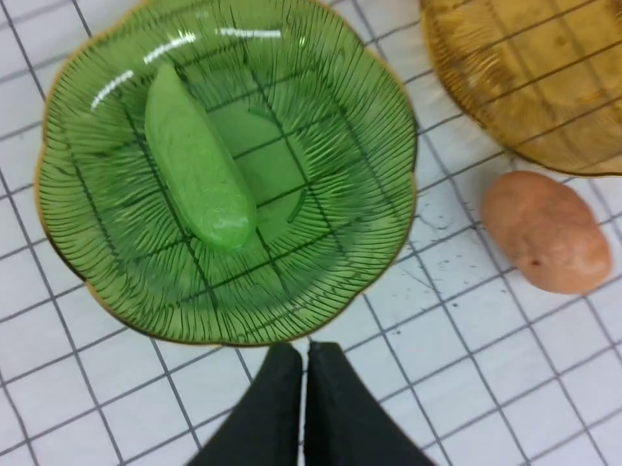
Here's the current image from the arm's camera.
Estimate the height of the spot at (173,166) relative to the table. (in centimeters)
Its height is 4.9 centimeters.
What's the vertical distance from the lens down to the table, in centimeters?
It's 40.4 centimeters up.
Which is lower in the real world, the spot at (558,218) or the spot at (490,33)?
The spot at (490,33) is lower.
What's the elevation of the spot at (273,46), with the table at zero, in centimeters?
It's 2.1 centimeters up.
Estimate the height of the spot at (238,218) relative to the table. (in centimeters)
It's 3.9 centimeters up.
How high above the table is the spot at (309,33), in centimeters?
Its height is 3.1 centimeters.
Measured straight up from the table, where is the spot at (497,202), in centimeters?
It's 4.1 centimeters up.
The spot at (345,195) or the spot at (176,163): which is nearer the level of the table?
The spot at (345,195) is lower.
